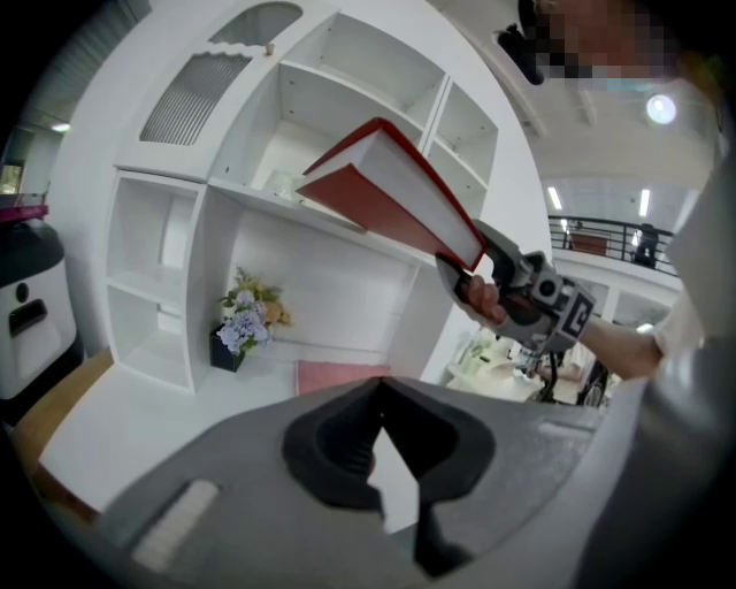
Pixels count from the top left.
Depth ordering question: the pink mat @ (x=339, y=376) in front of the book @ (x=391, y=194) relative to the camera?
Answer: no
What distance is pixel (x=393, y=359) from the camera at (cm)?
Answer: 75.0cm
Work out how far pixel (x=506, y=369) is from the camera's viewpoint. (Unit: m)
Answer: 1.125m
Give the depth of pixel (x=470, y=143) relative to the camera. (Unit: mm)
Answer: 560mm
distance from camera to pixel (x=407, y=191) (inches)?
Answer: 3.8in
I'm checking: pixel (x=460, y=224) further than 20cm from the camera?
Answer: no
